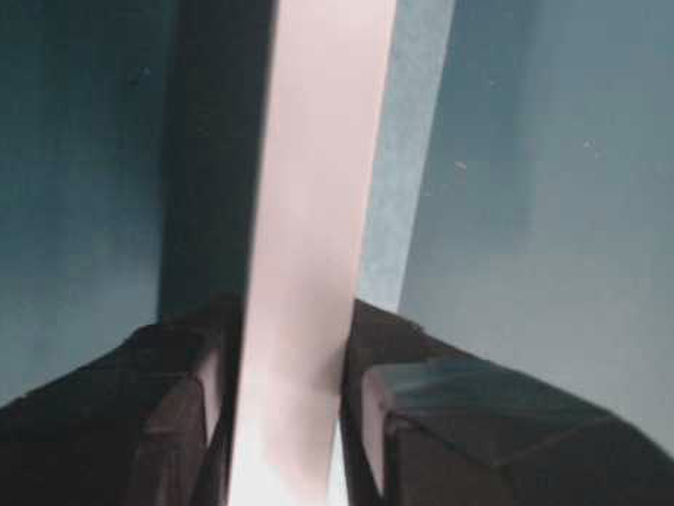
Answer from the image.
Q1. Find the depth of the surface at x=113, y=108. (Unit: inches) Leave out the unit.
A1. 6.7

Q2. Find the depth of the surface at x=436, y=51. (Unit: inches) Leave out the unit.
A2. 6.7

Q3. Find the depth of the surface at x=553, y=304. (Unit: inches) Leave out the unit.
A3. 7.4

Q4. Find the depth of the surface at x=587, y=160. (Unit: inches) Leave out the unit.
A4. 7.0

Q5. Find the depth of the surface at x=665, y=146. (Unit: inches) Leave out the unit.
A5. 7.1

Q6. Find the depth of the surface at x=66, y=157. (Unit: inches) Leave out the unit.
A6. 6.7

